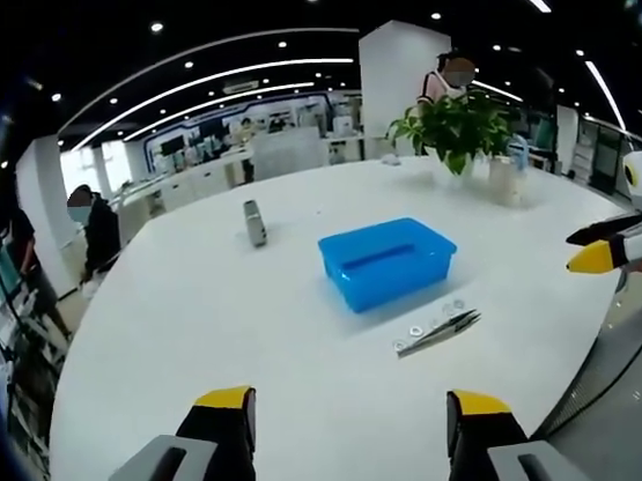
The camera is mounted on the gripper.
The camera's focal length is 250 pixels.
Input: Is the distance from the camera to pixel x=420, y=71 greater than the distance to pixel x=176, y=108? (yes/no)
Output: No.
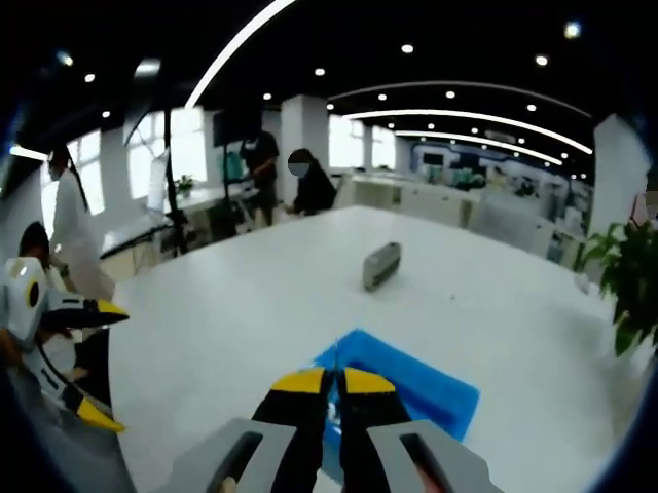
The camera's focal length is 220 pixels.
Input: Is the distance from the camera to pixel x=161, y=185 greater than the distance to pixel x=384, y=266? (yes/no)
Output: Yes.
